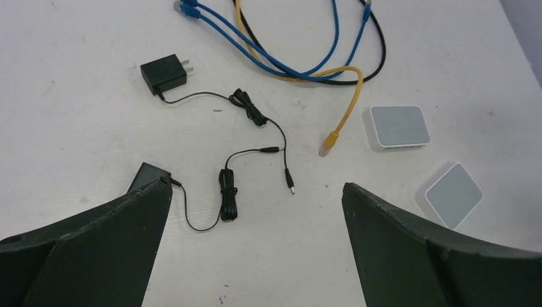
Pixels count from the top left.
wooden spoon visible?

no

For this photo, is pixel [405, 254] or the small barrel plug at pixel [290, 184] closer to the camera? If it isn't there, say skip.

pixel [405, 254]

